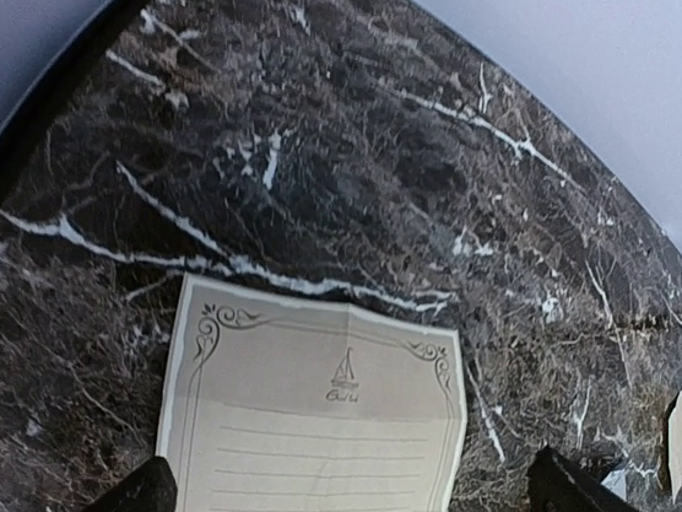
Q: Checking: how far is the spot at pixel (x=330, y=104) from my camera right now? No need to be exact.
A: Around 28 centimeters.
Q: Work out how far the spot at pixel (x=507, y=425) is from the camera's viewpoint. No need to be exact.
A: Around 29 centimeters.
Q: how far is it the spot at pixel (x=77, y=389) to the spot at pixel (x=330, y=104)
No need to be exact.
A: Around 24 centimeters.
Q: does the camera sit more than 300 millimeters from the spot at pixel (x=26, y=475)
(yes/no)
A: No.
